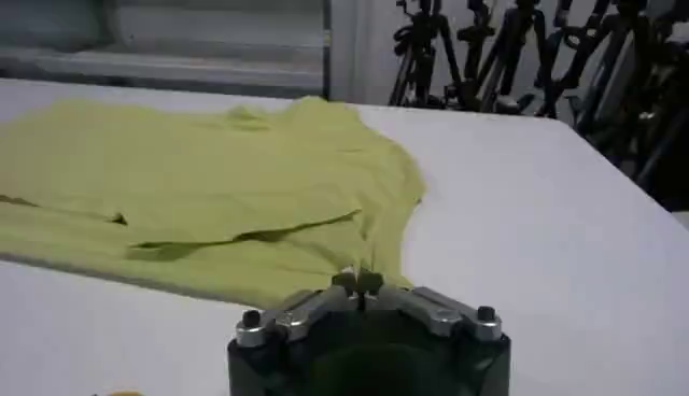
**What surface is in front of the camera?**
A white tabletop

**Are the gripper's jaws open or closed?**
The gripper's jaws are closed, with their tips together.

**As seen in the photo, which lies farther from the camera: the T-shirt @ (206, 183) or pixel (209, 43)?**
pixel (209, 43)

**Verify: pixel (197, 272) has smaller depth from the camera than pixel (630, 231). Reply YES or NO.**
YES

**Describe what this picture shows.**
A robot gripper is at the edge of a yellow-green shirt spread out on a white table, with black tripods standing in the background.

